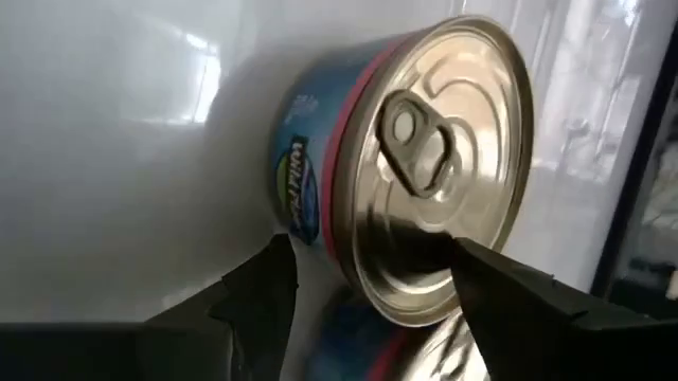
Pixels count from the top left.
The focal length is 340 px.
how far left right up down to get on the gold-topped tin at (425, 168) -> 1.0 cm to the right and 3.0 cm up in the end effector's frame.
